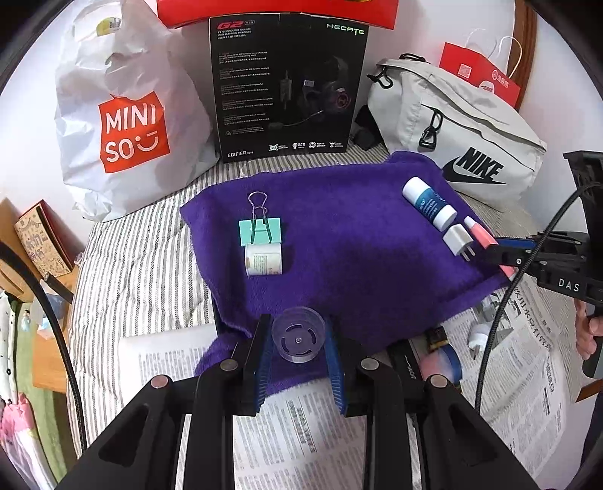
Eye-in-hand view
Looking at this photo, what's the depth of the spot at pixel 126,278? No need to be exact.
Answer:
0.21 meters
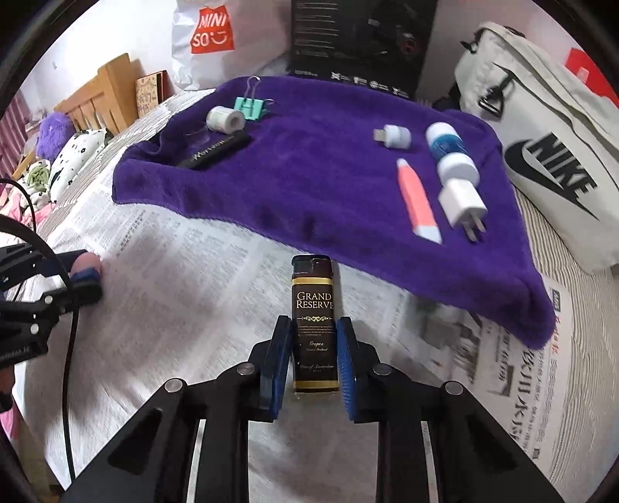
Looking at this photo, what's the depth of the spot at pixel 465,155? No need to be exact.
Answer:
0.15 meters
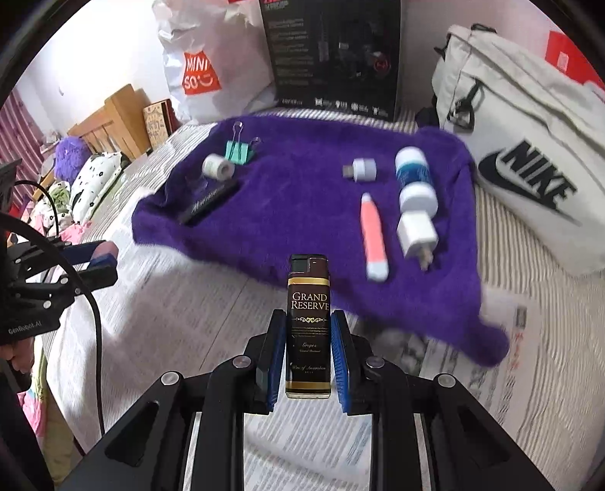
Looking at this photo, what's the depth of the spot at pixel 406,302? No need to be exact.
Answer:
0.13 meters
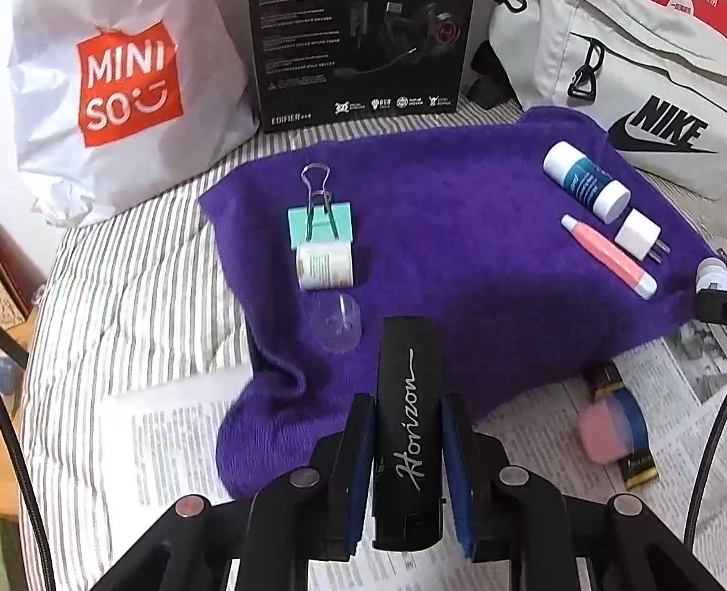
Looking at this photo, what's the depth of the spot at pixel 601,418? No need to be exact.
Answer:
0.15 meters
